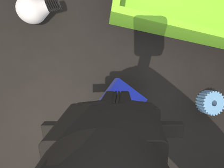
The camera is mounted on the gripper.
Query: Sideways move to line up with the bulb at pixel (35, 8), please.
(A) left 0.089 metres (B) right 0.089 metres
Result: A
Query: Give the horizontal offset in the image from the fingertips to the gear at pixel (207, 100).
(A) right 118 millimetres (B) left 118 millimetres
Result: A
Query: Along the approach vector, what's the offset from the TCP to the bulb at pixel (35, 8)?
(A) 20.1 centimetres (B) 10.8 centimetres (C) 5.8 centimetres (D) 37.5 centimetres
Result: C
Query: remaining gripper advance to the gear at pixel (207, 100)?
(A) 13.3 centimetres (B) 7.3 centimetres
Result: B
